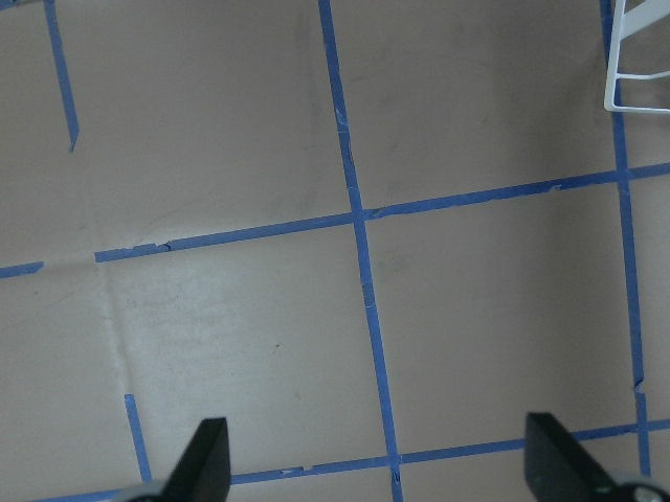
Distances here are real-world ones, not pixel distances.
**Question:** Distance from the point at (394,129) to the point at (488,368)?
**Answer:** 23.9 centimetres.

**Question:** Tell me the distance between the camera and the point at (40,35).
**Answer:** 43.6 centimetres.

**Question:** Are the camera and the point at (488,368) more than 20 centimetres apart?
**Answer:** Yes.

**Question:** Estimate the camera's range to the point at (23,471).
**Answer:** 49.0 centimetres.

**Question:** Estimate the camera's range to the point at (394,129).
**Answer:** 43.4 centimetres.

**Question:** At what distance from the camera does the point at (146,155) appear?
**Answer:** 44.5 centimetres.

